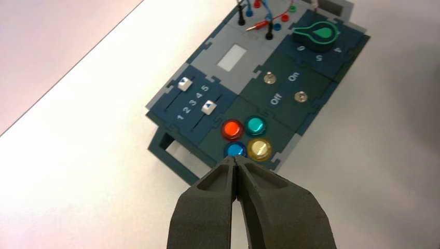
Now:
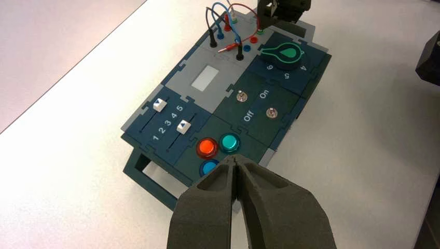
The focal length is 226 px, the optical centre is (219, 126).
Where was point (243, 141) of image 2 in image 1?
[269, 124]
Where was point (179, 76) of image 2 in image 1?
[205, 55]
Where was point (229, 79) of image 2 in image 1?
[257, 59]
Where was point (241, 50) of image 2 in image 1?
[271, 28]
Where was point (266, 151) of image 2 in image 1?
[293, 136]
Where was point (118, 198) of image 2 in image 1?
[140, 174]
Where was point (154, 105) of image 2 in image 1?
[179, 84]
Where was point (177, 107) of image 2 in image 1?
[202, 87]
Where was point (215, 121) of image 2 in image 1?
[241, 103]
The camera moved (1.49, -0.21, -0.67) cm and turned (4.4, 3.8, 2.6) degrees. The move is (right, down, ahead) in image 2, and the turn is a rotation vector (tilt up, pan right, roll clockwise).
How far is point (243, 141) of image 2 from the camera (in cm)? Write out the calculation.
Same point in image 1: (269, 124)
Lens distortion: small
Without the rotation = (269, 124) rotated by (-4.4, -3.8, -2.6) degrees = (254, 139)
Shift in x = 254 - 243 = 11 px
Pixels from centre = 254 - 219 = 35 px
Depth = (focal length * move right - pixels from centre * move ahead) / shift = (226 * 1.49 - 35 * (-0.67)) / 11 = (336.74 - (-23.45)) / 11 = 360.19 / 11 = 32.7 cm
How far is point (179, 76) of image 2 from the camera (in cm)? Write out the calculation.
Same point in image 1: (205, 55)
Lens distortion: small
Without the rotation = (205, 55) rotated by (-4.4, -3.8, -2.6) degrees = (188, 74)
Shift in x = 188 - 179 = 9 px, too small to triangulate
Estimated depth ~ 38.2 cm
